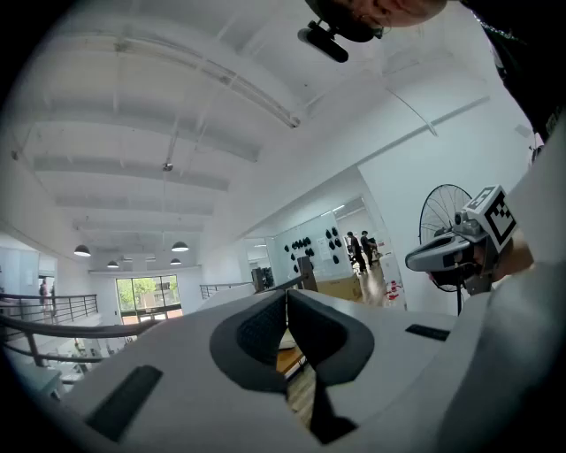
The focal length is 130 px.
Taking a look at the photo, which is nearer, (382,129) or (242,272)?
(382,129)

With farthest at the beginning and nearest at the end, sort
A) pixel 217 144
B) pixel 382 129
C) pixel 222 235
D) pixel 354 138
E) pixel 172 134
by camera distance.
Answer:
pixel 222 235, pixel 217 144, pixel 172 134, pixel 354 138, pixel 382 129

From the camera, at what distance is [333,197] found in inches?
139.51

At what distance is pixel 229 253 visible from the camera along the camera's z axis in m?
4.003

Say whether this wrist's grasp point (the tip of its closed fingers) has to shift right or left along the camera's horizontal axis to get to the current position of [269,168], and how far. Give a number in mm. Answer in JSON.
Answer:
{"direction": "left", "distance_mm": 282}

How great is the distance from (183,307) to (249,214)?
6.114 meters

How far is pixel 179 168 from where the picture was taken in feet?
7.985

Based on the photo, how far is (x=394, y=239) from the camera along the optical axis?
1191mm

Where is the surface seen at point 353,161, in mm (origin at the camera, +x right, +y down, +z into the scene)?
(846, -776, 1419)

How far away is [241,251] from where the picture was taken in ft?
12.765

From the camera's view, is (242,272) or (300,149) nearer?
(300,149)

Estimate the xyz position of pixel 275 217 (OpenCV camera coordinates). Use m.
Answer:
(-0.154, -0.158, 2.545)

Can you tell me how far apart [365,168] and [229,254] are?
4.084 metres

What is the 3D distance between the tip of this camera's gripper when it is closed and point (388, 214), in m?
1.610

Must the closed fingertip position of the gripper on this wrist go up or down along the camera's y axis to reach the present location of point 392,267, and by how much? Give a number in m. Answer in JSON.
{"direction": "down", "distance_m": 0.670}

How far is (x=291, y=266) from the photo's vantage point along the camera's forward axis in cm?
439.8

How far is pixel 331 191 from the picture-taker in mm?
3600

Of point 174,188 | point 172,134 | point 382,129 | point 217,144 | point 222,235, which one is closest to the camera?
point 382,129

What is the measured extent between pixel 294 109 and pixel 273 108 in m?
0.330

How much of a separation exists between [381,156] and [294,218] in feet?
10.898

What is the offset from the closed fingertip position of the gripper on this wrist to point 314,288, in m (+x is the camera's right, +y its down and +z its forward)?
(0.449, 0.887, 1.726)

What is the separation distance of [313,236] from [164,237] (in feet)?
18.836

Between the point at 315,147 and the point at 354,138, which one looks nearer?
the point at 354,138

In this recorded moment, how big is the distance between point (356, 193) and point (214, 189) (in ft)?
12.434

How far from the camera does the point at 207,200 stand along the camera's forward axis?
12.785 feet

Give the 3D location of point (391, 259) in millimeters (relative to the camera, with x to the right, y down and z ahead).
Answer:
(1842, 587, 1879)

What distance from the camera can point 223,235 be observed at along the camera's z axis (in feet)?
12.260
